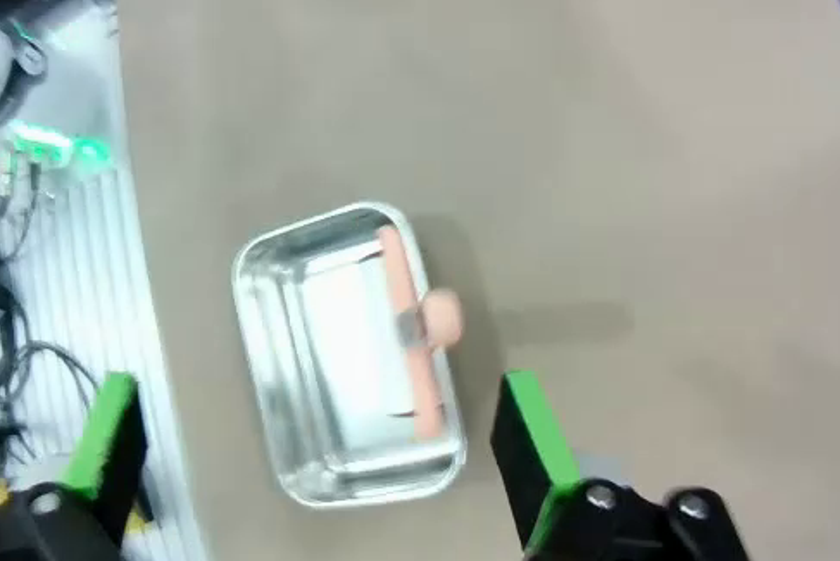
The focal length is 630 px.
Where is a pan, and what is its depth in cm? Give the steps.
Location: (345, 351)
Edge pixels: (326, 215), (392, 500)
Apparent size = √((392 − 326)² + (500 − 215)²) = 293 px
Real size ≈ 18.7 cm
Depth = focal length × real size / apparent size = 630 × 18.7 / 293 = 40.2 cm
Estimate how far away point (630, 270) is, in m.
0.370
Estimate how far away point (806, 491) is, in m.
0.298
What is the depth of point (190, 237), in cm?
50.8
